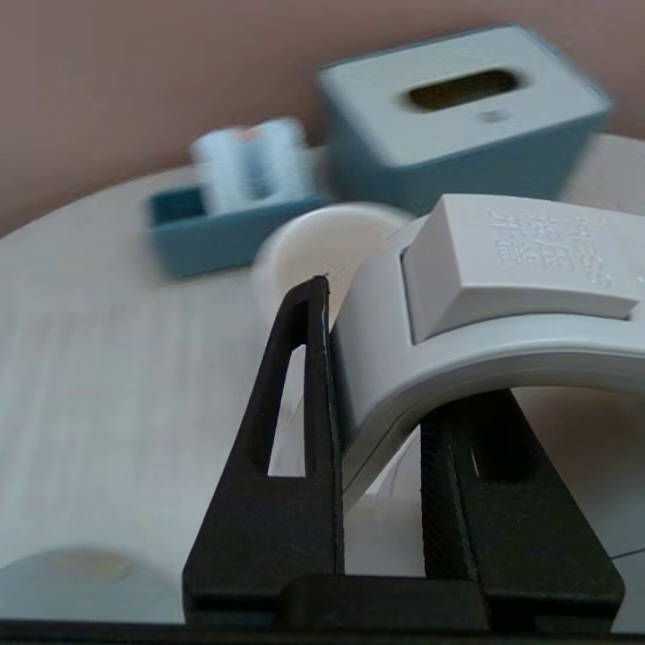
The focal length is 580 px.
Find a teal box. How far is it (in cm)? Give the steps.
Position in the image: (467, 113)
Opposite edges: (328, 138), (610, 101)
Size in the image = √((610 - 328)² + (138 - 101)²) = 284 px
Physical size ≈ 19.4 cm
Depth = focal length · physical size / size in the image = 580 · 19.4 / 284 = 39.6 cm
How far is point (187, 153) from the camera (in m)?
0.47
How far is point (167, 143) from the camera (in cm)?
46.3
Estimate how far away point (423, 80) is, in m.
0.41
